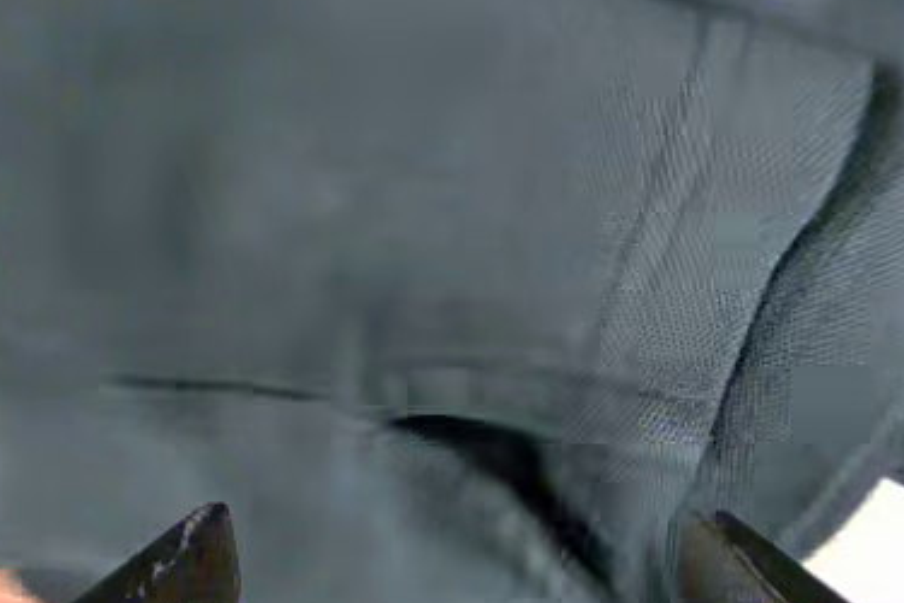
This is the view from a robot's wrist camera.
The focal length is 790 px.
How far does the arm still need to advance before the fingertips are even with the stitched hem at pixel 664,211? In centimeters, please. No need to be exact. 5 cm
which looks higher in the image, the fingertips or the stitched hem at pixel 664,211 the stitched hem at pixel 664,211
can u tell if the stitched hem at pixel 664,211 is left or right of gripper right
